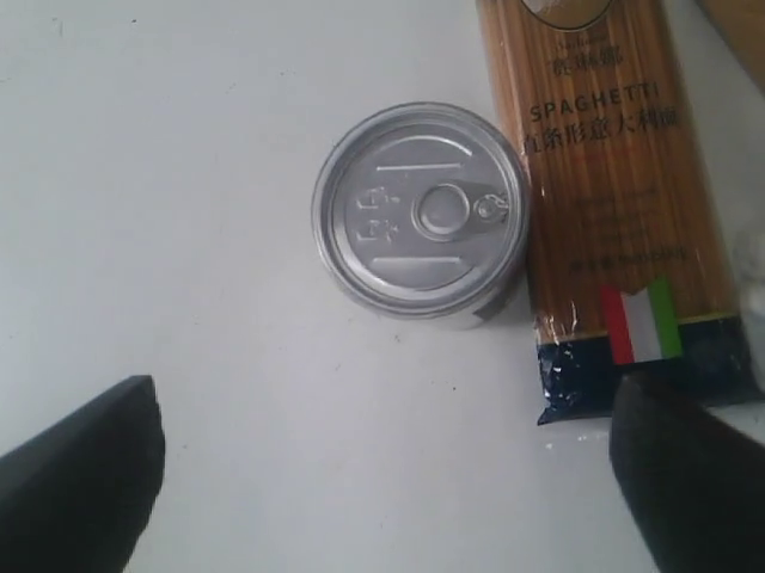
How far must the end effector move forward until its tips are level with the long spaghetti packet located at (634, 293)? 0.142 m
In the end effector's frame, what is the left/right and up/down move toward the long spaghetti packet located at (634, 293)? right by 0.111 m and down by 0.035 m
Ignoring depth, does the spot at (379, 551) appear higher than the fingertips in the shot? no
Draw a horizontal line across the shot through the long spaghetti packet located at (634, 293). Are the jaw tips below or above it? below
